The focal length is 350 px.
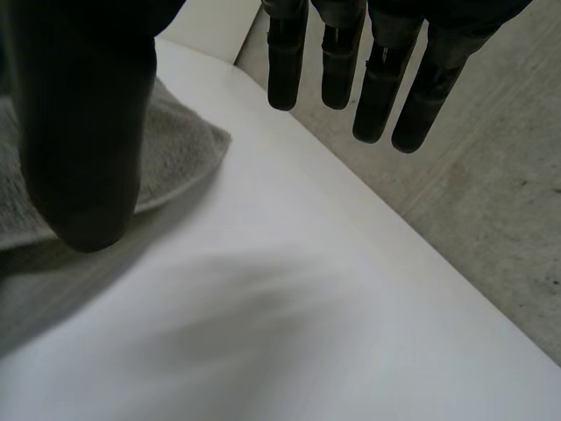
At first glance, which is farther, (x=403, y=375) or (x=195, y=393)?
(x=403, y=375)

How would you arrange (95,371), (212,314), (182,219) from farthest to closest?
(182,219)
(212,314)
(95,371)

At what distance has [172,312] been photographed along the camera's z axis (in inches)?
8.18

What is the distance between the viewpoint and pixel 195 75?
610 mm

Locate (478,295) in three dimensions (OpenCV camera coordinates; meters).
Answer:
(0.284, 0.124, 0.485)

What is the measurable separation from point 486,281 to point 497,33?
0.356m

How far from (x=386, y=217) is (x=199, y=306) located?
385 mm

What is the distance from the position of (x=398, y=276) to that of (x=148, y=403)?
0.308m

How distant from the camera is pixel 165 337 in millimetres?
194

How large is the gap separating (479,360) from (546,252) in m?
0.208

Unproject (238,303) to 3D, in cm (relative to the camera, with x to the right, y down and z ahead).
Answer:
(-2.7, 6.6, 23.8)

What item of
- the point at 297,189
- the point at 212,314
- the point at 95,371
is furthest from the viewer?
the point at 297,189

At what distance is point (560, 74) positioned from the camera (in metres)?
0.441

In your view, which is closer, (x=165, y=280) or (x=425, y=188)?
(x=165, y=280)

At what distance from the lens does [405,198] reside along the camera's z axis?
581mm

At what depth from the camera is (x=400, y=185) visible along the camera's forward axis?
0.587 metres

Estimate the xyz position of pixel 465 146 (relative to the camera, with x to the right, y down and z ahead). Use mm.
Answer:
(284, -93, 517)

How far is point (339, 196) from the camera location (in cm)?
50.1

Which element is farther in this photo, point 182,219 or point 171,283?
point 182,219

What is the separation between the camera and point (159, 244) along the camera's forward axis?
0.810 feet

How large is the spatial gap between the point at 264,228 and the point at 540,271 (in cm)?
38.9

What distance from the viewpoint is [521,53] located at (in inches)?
18.46

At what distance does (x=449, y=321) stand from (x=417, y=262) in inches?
3.88
